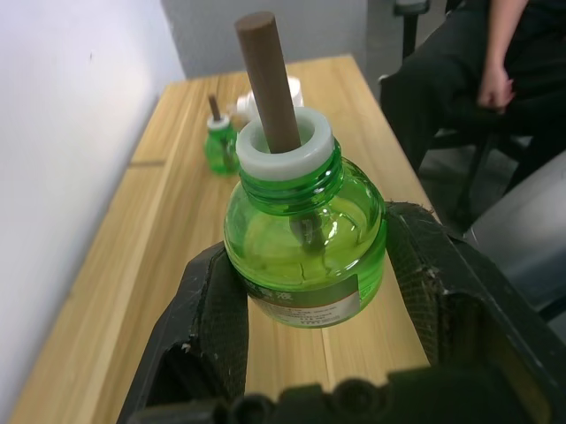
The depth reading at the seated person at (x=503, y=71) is 84 centimetres.
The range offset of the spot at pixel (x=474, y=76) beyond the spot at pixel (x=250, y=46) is 78 centimetres.
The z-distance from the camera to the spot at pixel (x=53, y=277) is 29 centimetres.
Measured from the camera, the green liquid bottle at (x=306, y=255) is 8 centimetres away.
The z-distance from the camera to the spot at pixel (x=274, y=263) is 8 centimetres.
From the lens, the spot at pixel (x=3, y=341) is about 24 centimetres away.
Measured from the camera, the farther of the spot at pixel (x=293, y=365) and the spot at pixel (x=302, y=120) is the spot at pixel (x=293, y=365).
